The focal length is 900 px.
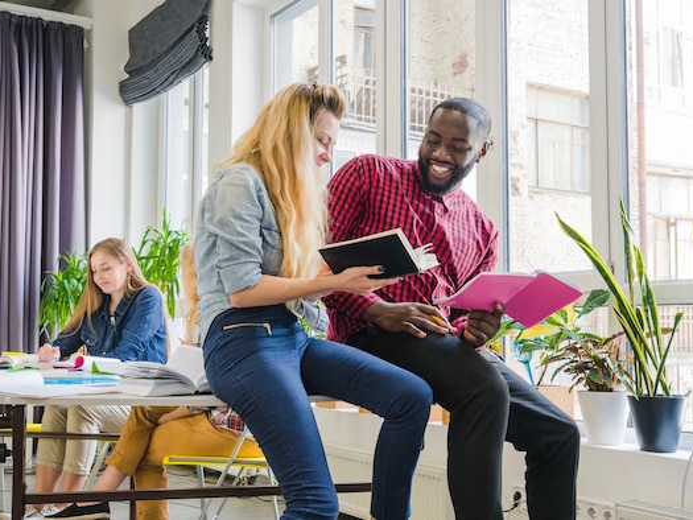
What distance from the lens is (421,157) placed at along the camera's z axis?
223cm

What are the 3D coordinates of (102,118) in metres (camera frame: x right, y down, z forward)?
(-1.60, -0.93, 5.85)

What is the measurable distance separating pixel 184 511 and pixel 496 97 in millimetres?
2058

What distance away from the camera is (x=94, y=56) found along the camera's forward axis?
586 centimetres

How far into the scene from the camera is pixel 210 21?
191 inches

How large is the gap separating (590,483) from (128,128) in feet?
14.1

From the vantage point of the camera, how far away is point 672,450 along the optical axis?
233 centimetres

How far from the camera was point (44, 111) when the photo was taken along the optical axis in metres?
5.68

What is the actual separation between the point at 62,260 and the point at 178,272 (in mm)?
1121

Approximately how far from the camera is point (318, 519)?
1672 millimetres

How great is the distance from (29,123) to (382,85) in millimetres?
2797

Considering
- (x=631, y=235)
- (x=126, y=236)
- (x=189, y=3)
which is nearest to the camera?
(x=631, y=235)

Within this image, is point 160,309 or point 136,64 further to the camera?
point 136,64

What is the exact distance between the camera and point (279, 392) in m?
1.73

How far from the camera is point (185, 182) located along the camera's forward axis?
5.66 metres

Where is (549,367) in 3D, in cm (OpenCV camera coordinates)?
(69, 36, 302)

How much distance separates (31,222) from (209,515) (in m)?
2.73

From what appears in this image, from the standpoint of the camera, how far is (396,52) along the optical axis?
3644 mm

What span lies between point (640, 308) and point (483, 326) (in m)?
0.77

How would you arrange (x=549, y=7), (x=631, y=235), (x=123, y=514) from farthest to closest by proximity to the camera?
(x=123, y=514)
(x=549, y=7)
(x=631, y=235)

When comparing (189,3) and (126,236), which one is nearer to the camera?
(189,3)

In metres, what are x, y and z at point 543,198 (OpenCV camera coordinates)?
(0.67, -0.21, 3.05)

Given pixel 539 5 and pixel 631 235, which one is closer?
pixel 631 235
